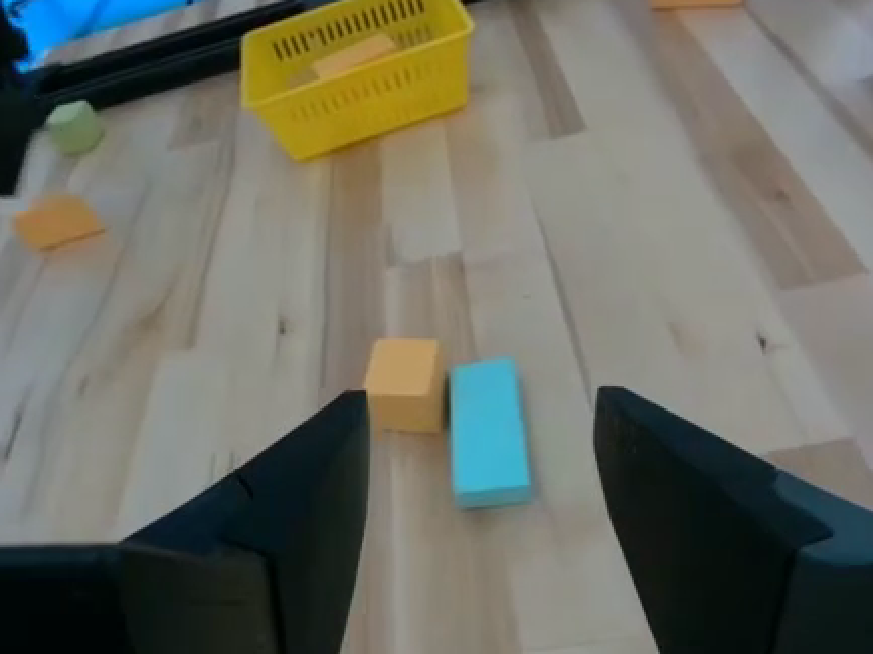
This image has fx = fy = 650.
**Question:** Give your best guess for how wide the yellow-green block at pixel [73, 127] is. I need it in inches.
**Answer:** 1.7in.

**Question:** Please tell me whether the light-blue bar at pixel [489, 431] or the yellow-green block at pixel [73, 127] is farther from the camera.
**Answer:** The yellow-green block.

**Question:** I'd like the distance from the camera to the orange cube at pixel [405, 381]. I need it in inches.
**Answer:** 10.7in.

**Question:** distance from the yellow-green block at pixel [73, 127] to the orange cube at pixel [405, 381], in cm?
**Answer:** 42.5cm.

